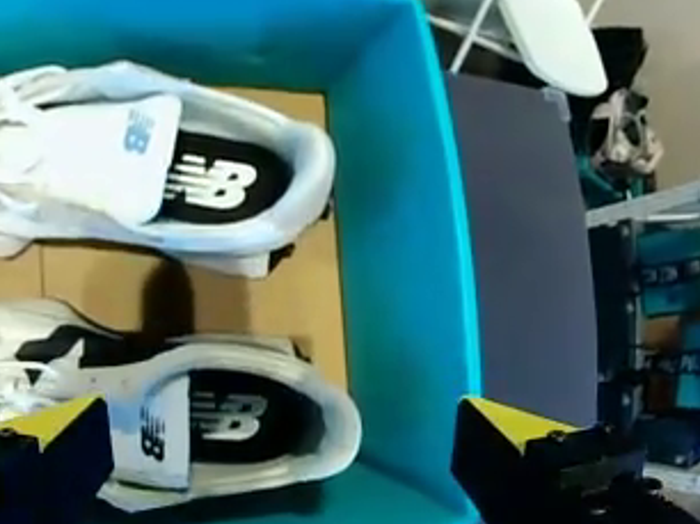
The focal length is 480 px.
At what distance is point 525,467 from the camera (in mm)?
84

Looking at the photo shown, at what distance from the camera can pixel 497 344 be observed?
1.413 feet

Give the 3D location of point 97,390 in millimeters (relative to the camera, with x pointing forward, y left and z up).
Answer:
(189, 111, -60)

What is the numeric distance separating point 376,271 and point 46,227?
0.198 meters

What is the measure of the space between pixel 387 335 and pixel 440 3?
5.281ft

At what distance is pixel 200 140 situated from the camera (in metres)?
0.252

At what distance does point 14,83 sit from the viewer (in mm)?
185

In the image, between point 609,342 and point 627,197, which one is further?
point 627,197

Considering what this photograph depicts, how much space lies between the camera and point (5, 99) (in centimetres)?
18.5

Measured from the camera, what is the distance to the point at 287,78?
0.332 m

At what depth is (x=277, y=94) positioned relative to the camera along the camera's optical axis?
13.73 inches

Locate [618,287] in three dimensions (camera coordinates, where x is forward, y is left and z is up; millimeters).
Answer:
(1268, -798, -85)

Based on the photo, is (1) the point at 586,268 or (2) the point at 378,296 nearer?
(2) the point at 378,296

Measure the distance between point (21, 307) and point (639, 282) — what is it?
1.433 meters

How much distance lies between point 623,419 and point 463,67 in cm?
123.5

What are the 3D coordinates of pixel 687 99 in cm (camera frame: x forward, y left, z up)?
(165.8, -152.1, 66.4)

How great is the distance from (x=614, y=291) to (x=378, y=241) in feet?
4.105

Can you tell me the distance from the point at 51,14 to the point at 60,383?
0.633ft

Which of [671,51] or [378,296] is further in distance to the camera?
[671,51]

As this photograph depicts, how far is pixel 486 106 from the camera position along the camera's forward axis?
18.24 inches

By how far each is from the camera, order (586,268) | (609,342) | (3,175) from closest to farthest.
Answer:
(3,175), (586,268), (609,342)

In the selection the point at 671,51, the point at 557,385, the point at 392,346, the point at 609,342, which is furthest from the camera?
the point at 671,51

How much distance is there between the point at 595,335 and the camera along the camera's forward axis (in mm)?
500
